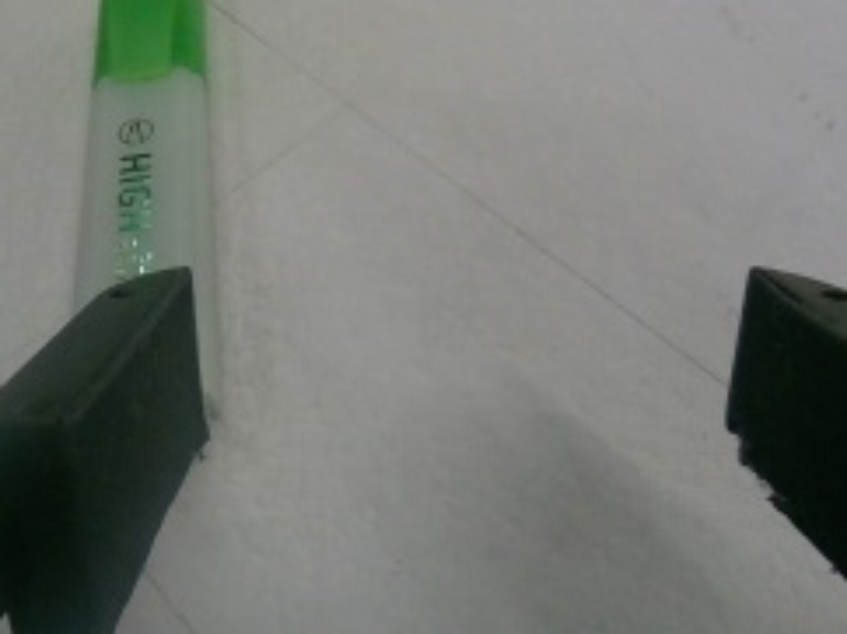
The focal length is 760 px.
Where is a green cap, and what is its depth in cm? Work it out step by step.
Position in the image: (148, 40)
Endpoints: (99, 19), (201, 19)
Apparent size = 201 - 99 = 102 px
Real size ≈ 2.3 cm
Distance = focal length · real size / apparent size = 760 · 2.3 / 102 = 17.1 cm
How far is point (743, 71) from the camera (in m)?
0.183
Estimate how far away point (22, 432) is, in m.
0.064
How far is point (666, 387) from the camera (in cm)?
14.2
